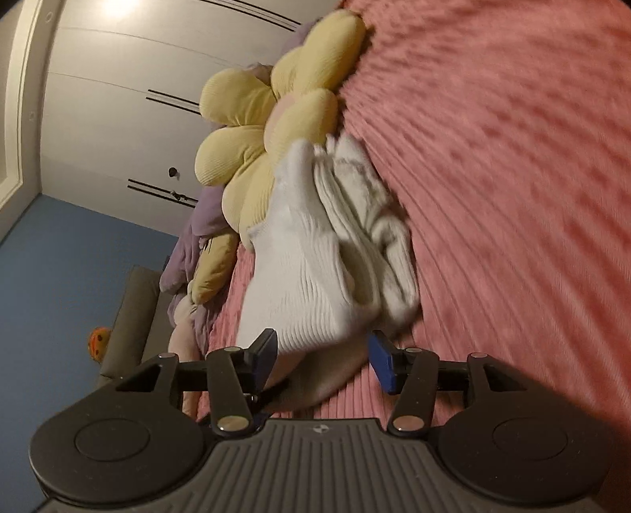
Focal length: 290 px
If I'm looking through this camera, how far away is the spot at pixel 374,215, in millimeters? 209
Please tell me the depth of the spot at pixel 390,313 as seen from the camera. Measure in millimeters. 168
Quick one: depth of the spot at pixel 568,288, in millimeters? 80
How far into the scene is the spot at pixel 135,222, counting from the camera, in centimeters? 246.9
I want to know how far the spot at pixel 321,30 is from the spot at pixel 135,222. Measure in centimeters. 266.7
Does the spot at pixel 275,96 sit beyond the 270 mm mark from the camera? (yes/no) Yes
